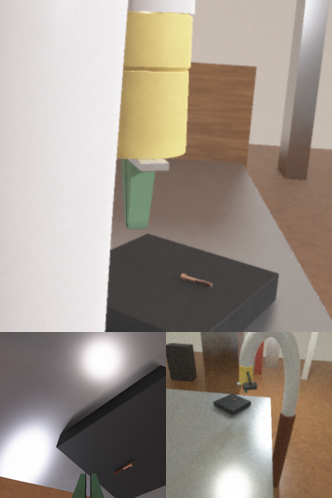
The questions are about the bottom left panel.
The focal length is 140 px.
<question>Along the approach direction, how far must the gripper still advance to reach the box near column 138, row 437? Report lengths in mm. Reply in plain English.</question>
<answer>To be level with the box near column 138, row 437, the gripper must still advance 77mm.</answer>
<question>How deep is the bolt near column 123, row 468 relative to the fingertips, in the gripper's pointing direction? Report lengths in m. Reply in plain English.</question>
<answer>Along the gripper's pointing direction, the bolt near column 123, row 468 lies ahead of the fingertips by 0.074m.</answer>
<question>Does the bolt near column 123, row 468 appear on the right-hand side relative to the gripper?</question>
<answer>Yes.</answer>
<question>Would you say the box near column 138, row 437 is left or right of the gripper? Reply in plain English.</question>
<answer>To grasp the box near column 138, row 437, the jaws have to slide right.</answer>
